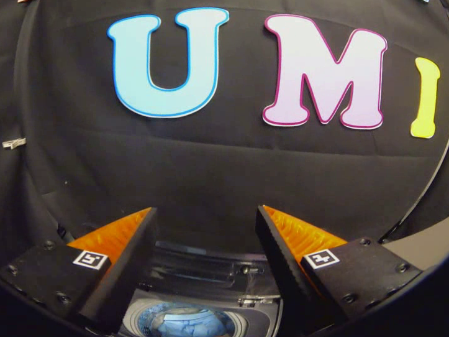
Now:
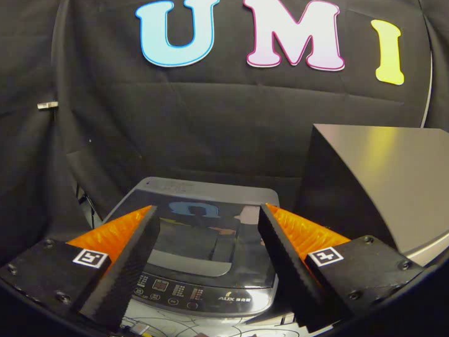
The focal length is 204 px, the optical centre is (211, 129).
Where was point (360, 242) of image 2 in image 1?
on the gripper
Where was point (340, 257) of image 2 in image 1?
on the gripper
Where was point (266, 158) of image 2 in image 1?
hidden
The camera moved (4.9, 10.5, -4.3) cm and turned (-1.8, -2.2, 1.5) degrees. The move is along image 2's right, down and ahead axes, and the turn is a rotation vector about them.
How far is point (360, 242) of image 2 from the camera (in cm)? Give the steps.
Match in image 1: it moves with the camera, so can't triangulate
Depth by eye ≈ 6.3 cm
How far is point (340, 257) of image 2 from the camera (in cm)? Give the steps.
Match in image 1: it moves with the camera, so can't triangulate
Depth by eye ≈ 5.8 cm
